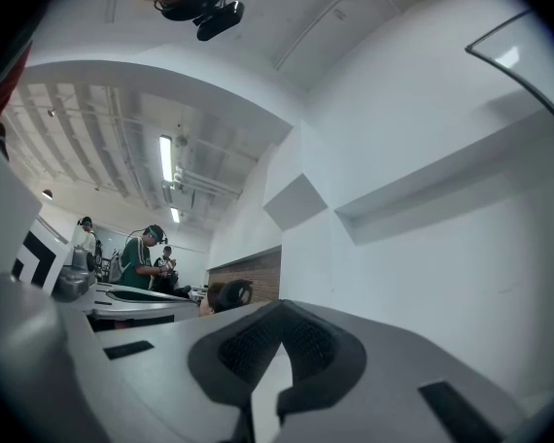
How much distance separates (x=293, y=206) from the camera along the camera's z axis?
31.41 inches

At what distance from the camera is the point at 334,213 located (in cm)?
66.2

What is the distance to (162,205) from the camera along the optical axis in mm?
4812

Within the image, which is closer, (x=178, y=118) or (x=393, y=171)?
(x=393, y=171)

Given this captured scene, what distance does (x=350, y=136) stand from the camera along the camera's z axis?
674mm

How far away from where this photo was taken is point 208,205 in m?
4.081

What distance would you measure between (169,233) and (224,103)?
5.882 metres

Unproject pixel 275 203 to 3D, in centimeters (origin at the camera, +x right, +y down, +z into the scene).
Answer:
(-0.9, -10.8, 87.2)

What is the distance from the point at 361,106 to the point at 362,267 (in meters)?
0.889

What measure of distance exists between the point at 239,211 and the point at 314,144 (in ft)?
6.457

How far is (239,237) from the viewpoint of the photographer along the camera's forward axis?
2.101m

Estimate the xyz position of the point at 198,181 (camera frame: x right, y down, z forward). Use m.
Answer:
(-1.465, -0.758, 2.549)

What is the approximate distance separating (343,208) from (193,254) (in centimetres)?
604.0

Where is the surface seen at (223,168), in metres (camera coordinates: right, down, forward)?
(-1.063, -1.041, 2.733)

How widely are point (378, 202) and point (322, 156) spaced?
1.394 feet

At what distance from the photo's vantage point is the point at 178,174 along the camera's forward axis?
2.342m

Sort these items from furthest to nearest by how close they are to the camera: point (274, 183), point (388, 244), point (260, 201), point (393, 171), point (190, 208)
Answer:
point (190, 208) → point (260, 201) → point (274, 183) → point (388, 244) → point (393, 171)

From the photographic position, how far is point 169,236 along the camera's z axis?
5.044 m

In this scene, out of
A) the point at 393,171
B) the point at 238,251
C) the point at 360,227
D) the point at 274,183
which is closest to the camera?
the point at 393,171

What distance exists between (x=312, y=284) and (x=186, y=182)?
2940 mm

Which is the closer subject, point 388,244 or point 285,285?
point 388,244

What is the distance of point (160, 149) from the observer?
1.901m

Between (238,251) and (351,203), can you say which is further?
(238,251)
